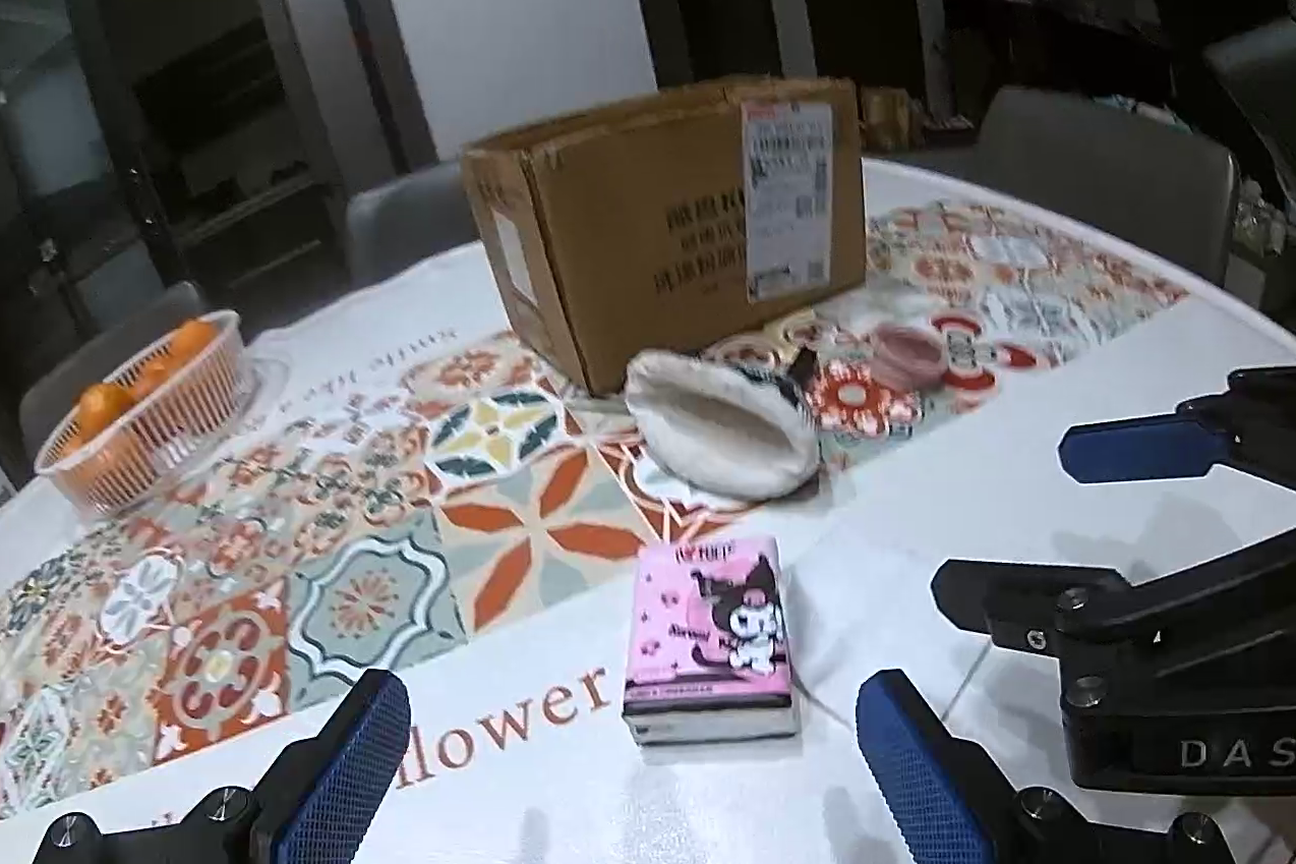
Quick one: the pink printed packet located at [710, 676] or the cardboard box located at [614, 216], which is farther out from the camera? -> cardboard box
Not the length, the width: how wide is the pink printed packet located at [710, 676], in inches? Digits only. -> 2.0
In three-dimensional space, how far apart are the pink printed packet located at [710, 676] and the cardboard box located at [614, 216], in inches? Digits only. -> 9.3
